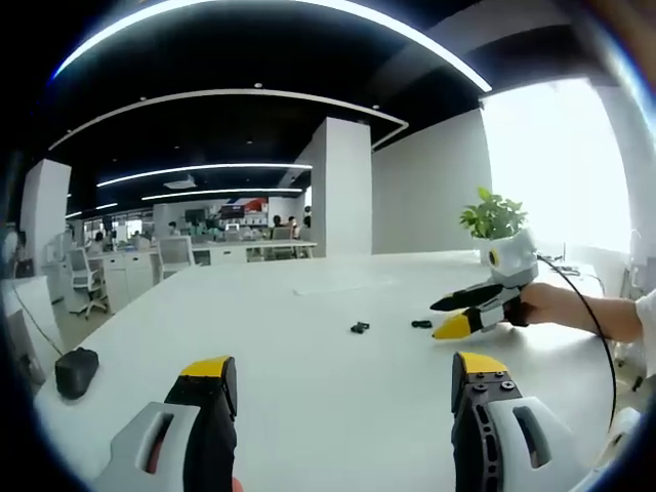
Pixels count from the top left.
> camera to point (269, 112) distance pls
Approximately 2.51 m
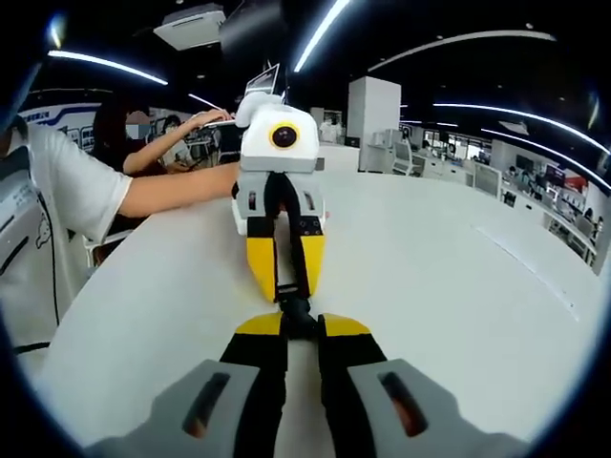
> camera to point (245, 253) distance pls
Approximately 0.20 m
